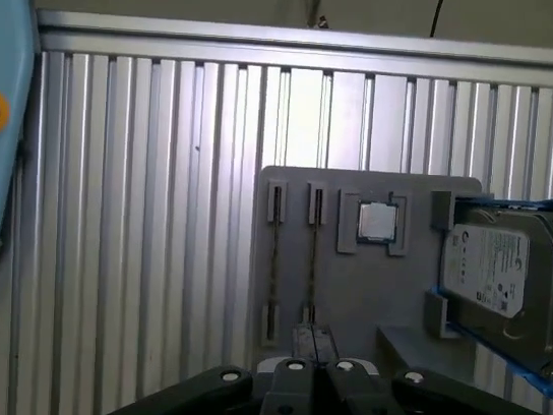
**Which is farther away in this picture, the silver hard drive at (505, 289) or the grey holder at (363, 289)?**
grey holder

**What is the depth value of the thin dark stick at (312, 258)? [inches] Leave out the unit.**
14

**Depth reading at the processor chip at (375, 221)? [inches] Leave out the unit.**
14

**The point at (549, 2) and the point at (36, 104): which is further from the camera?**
point at (549, 2)

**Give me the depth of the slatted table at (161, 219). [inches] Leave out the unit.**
15

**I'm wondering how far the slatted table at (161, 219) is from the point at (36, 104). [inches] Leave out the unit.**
6

